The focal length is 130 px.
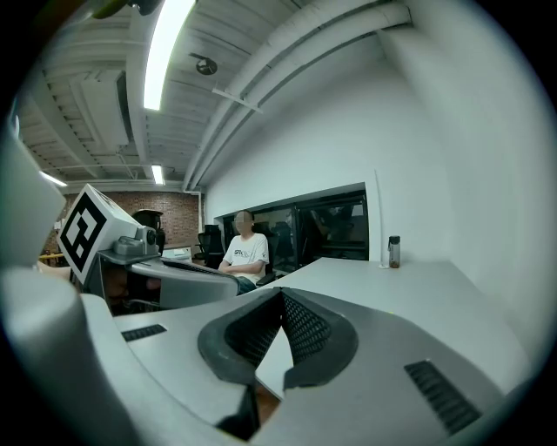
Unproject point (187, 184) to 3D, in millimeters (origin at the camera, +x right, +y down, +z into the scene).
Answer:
(-2658, -1146, 3227)

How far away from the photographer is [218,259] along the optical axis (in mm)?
1709

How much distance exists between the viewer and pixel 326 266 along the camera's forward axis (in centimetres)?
90.0

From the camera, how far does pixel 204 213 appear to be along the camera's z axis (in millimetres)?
3922

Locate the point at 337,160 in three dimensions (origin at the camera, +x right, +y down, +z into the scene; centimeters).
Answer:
(49.0, -54.7, 101.6)

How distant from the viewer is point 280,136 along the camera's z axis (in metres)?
1.46

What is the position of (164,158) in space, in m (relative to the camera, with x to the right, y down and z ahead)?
(-2.881, -1.652, 2.446)

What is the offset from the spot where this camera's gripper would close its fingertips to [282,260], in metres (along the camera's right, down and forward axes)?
(0.040, 0.521, 1.902)

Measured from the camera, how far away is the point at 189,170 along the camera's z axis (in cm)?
255.9

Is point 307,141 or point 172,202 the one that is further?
point 172,202

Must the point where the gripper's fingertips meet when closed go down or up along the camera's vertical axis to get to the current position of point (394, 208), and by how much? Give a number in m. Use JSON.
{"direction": "up", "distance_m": 0.161}

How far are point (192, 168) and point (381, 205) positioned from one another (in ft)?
10.75

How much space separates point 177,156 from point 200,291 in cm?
387.5

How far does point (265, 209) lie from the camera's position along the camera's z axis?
2219 mm

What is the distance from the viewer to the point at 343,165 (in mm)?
984

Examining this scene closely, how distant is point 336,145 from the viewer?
3.296 ft

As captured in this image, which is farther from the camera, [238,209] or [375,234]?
[238,209]

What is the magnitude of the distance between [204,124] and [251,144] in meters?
0.99

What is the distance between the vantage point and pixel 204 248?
1928 millimetres

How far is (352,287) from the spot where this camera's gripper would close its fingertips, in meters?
0.61

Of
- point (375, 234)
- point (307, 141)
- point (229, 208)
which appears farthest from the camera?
point (229, 208)

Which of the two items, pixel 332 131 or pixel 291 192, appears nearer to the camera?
pixel 332 131

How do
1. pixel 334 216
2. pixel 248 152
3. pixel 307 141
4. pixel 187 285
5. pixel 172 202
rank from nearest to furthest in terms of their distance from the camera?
pixel 187 285
pixel 307 141
pixel 334 216
pixel 248 152
pixel 172 202

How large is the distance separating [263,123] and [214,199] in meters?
2.26

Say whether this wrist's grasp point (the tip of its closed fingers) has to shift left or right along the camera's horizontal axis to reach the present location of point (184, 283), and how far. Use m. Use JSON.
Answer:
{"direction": "left", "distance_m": 0.074}

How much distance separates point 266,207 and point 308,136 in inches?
47.89

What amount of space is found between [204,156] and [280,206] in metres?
1.89
